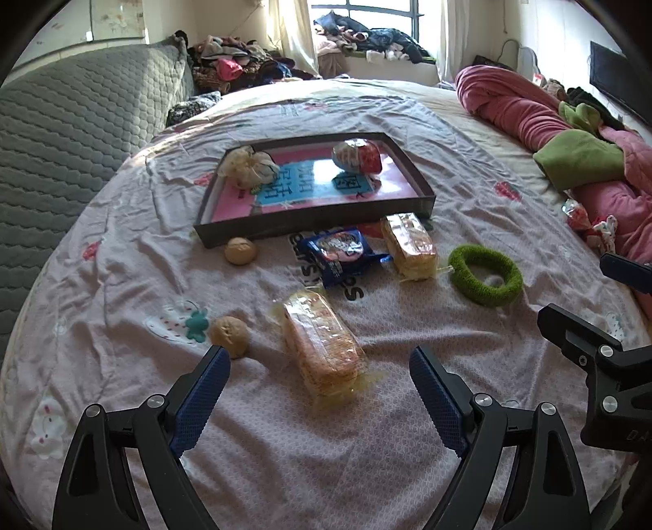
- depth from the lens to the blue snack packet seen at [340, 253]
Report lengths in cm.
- About 24.1 centimeters from the camera.
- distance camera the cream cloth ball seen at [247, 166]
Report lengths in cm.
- Around 36.0 centimeters.
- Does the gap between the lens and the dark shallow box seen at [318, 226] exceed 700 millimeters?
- No
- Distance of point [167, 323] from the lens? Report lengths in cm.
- Its depth is about 22.3 centimeters.
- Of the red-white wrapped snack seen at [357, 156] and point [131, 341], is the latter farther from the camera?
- No
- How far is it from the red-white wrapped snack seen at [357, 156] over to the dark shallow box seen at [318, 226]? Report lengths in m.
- It's about 0.138 meters.
